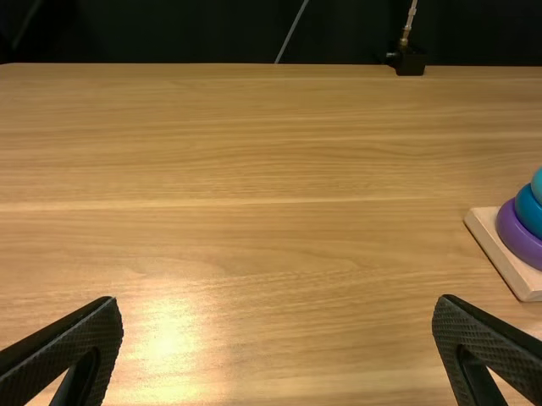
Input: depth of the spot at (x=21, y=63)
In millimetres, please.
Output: 541
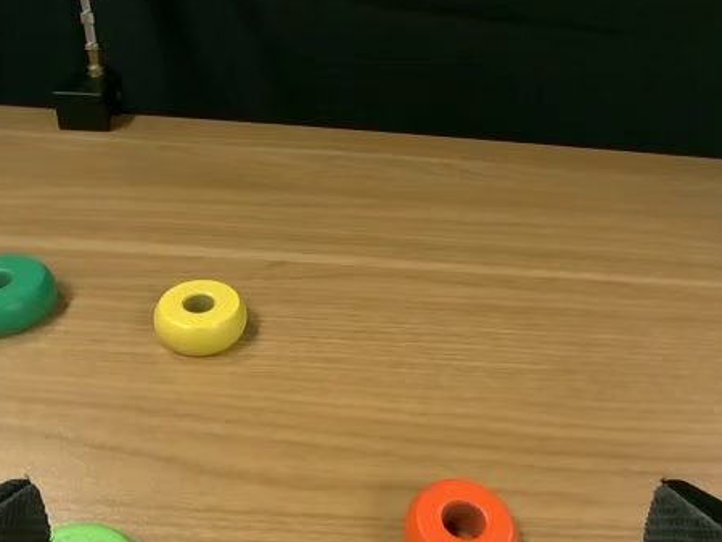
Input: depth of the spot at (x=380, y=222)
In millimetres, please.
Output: 463
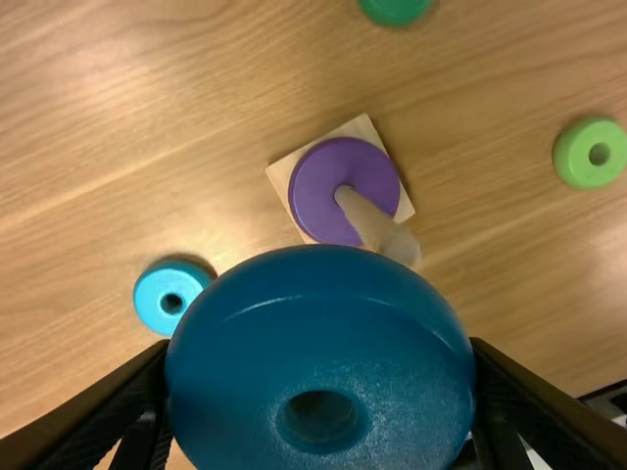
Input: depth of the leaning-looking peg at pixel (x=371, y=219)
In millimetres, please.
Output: 154
